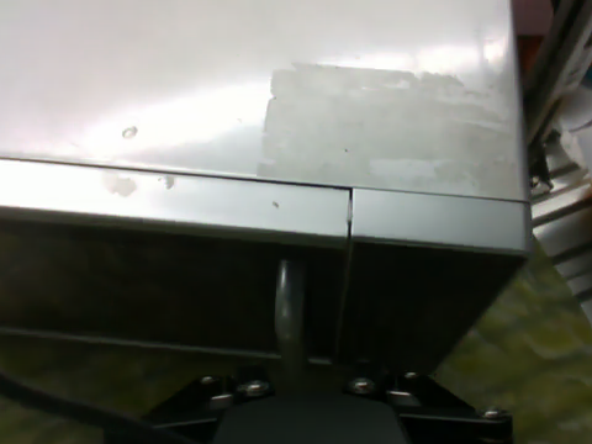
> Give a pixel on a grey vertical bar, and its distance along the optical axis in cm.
(289,307), 27.0 centimeters
